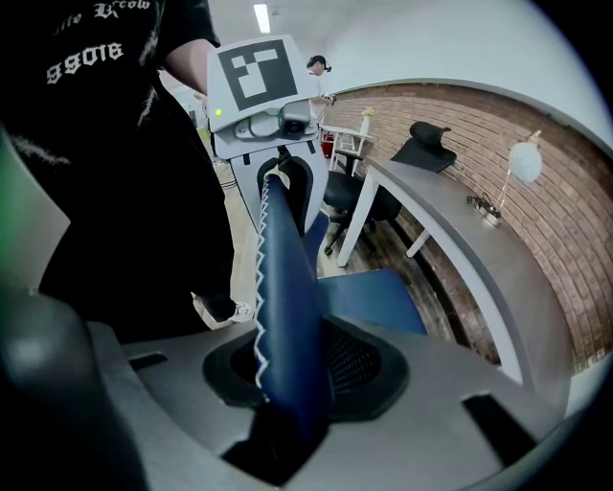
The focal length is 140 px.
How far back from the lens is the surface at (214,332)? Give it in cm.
Approx. 5.9 cm
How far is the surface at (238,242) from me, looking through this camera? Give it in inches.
Approx. 44.7 in
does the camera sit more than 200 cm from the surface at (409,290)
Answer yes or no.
No
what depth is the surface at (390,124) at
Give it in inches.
Approx. 46.5 in
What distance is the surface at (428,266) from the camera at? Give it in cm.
Approx. 99.0 cm
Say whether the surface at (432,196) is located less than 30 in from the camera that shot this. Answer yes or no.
Yes
